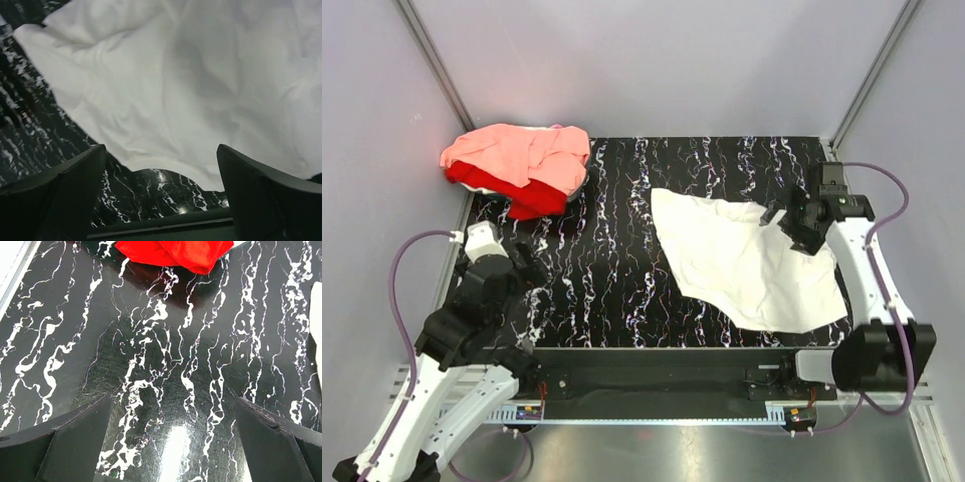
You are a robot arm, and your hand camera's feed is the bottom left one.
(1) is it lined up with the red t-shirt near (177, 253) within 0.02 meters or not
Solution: yes
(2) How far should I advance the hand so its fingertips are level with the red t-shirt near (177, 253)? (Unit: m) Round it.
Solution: 0.29 meters
